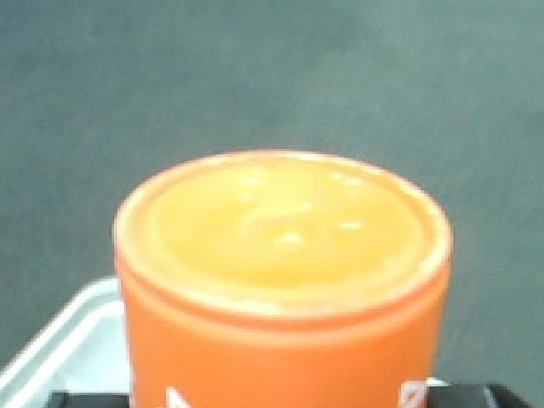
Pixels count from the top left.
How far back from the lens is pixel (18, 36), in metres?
0.458 m
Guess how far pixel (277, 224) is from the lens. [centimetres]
9.0 cm
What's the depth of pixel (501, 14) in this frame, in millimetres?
492 mm
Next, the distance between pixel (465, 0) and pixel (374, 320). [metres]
0.472 m
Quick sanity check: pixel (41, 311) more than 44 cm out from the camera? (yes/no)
no
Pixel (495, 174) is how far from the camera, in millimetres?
354 mm
